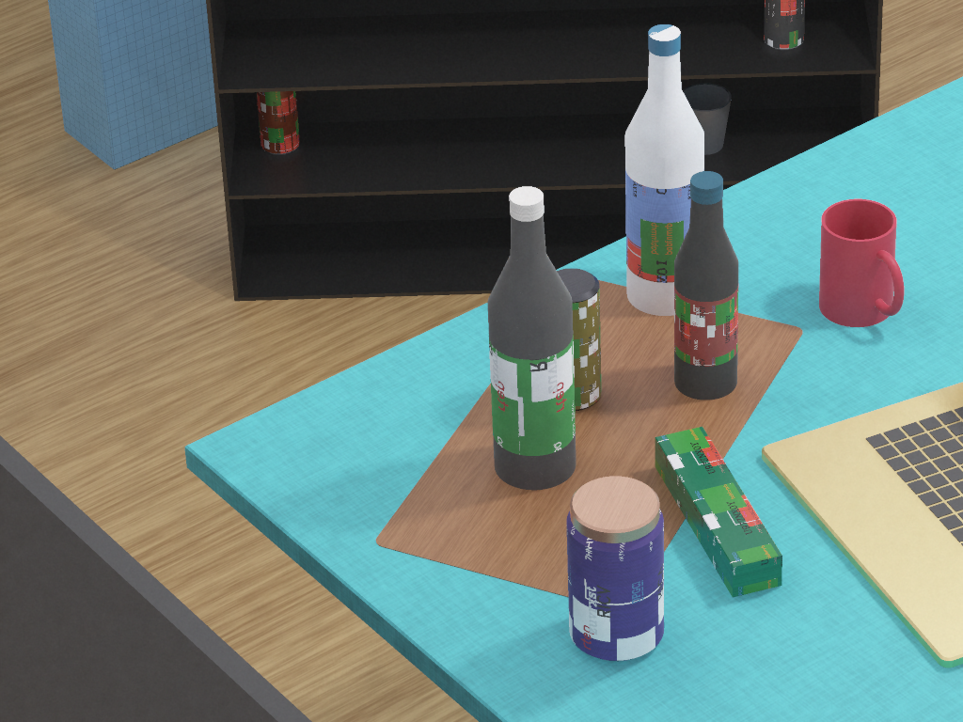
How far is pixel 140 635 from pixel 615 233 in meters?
2.132

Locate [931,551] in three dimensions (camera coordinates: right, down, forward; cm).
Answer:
(40.0, 16.9, 310.8)

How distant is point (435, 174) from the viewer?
4695mm

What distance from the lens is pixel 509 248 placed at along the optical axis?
4.843 m

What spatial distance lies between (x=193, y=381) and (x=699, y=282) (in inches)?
59.83

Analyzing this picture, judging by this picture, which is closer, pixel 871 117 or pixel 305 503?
pixel 305 503

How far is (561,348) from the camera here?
123.29 inches

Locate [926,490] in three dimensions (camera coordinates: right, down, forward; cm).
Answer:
(40.5, 11.7, 317.5)

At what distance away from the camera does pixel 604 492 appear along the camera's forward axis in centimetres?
297.4

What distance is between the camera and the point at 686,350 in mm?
3287

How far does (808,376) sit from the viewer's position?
3.339 meters

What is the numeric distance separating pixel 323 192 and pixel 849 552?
1.695m

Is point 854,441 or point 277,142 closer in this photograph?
point 854,441

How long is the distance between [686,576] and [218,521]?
54.52 inches

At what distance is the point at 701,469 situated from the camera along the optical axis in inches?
124.87

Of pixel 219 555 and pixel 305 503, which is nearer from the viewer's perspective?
pixel 305 503

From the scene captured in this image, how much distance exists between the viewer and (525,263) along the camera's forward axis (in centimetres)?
308.9
